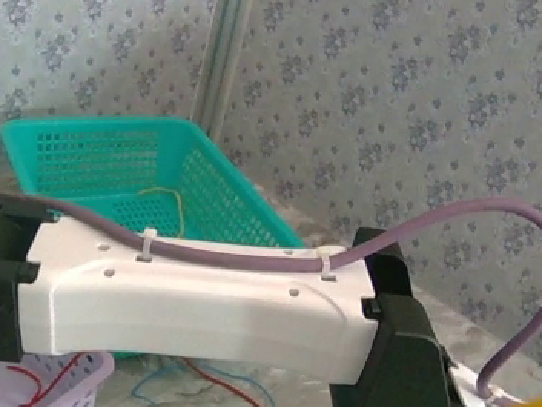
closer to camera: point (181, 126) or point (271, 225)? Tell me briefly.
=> Point (271, 225) is nearer the lens.
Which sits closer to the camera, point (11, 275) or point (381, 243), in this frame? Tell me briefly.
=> I'd say point (11, 275).
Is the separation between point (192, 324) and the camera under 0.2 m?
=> no
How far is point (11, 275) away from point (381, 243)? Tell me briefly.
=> roughly 0.193 m
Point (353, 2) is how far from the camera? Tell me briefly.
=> I'd say 0.868 m.
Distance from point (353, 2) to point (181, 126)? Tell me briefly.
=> 0.297 m or so.
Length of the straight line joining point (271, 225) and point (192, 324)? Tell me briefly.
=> ~0.374 m
